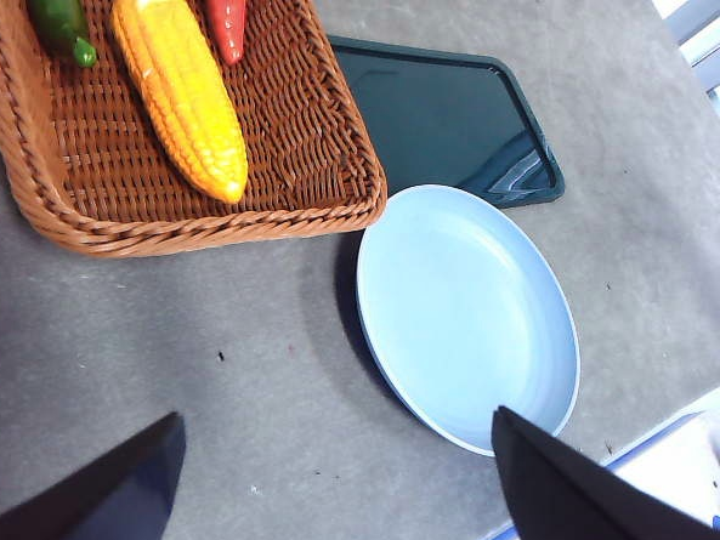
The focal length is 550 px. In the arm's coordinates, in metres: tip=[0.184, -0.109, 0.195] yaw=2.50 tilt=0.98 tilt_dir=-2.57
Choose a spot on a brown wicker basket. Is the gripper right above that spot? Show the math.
Brown wicker basket: at (41, 182)
Spot straight below the gripper: (166, 529)
Gap right in the picture ≈ -0.086 m
Gap up in the picture ≈ 0.118 m
Picture right, in the arm's axes = (cos(yaw), sin(yaw)) = (cos(2.50), sin(2.50)) = (-0.801, 0.598)
Picture up, in the arm's axes = (-sin(yaw), cos(yaw)) = (-0.598, -0.801)
Move = gap right × picture right + gap up × picture up = -0.086 × (-0.801, 0.598) + 0.118 × (-0.598, -0.801) = (-0.002, -0.146) m
Goal = tip + move = (0.184, -0.109) + (-0.002, -0.146) = (0.182, -0.255) m
Length of the move = √((-0.002)² + (-0.146)²) = 0.146 m
Lined up (within 0.02 m)? 0.146 ≥ 0.02, so no
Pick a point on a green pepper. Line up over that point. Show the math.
Green pepper: at (62, 24)
Spot straight below the gripper: (166, 529)
Gap right in the picture ≈ -0.104 m
Gap up in the picture ≈ 0.237 m
Picture right, in the arm's axes = (cos(yaw), sin(yaw)) = (cos(2.50), sin(2.50)) = (-0.801, 0.598)
Picture up, in the arm's axes = (-sin(yaw), cos(yaw)) = (-0.598, -0.801)
Move = gap right × picture right + gap up × picture up = -0.104 × (-0.801, 0.598) + 0.237 × (-0.598, -0.801) = (-0.058, -0.252) m
Goal = tip + move = (0.184, -0.109) + (-0.058, -0.252) = (0.126, -0.361) m
Length of the move = √((-0.058)² + (-0.252)²) = 0.259 m
Lined up already (within 0.02 m)? 0.259 ≥ 0.02, so no
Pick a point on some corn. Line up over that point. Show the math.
Corn: at (182, 91)
Spot straight below the gripper: (166, 529)
Gap right in the picture ≈ -0.040 m, ignoring height (the point only appears right of the landing spot because of the viewpoint)
Gap up in the picture ≈ 0.204 m
Picture right, in the arm's axes = (cos(yaw), sin(yaw)) = (cos(2.50), sin(2.50)) = (-0.801, 0.598)
Picture up, in the arm's axes = (-sin(yaw), cos(yaw)) = (-0.598, -0.801)
Move = gap right × picture right + gap up × picture up = -0.040 × (-0.801, 0.598) + 0.204 × (-0.598, -0.801) = (-0.090, -0.187) m
Goal = tip + move = (0.184, -0.109) + (-0.090, -0.187) = (0.094, -0.296) m
Length of the move = √((-0.090)² + (-0.187)²) = 0.208 m
Lined up already (within 0.02 m)? 0.208 ≥ 0.02, so no
